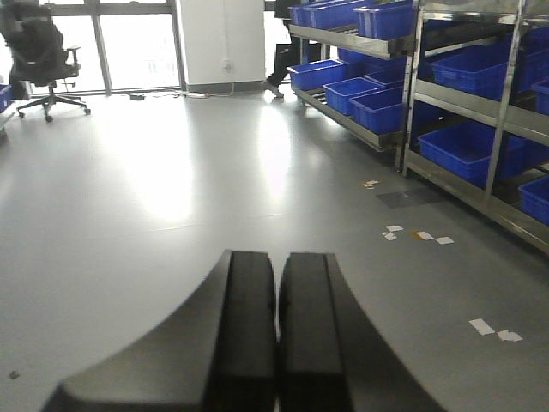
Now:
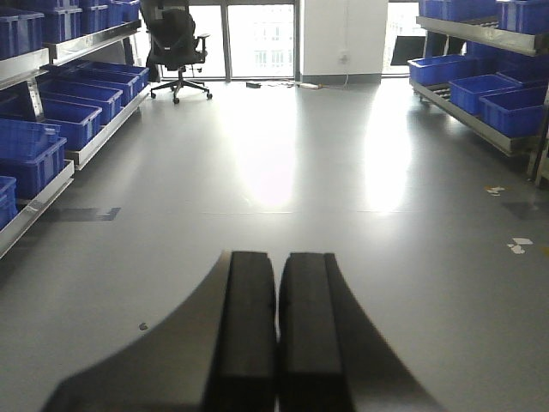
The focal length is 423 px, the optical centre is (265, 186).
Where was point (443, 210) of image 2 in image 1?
[328, 207]
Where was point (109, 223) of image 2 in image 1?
out of view
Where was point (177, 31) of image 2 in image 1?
[42, 44]
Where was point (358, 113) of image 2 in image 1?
[245, 120]
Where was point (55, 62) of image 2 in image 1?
out of view
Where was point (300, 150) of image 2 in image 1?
[191, 161]
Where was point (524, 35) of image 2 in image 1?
[379, 41]
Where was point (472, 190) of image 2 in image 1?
[351, 185]
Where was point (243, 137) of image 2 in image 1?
[129, 152]
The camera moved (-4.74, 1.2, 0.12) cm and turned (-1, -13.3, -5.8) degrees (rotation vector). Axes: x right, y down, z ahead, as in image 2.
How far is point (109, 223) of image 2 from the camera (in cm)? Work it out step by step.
In image 1: out of view, so can't triangulate
Depth by eye ≈ 197.3 cm
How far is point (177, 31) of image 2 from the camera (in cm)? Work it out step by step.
In image 1: (42, 44)
Lens distortion: small
Without the rotation = (42, 44) rotated by (1, 13.3, 5.8) degrees = (169, 32)
Disparity in x = 169 − 177 = -8 px, too small to triangulate
Depth by eye ≈ 396.4 cm
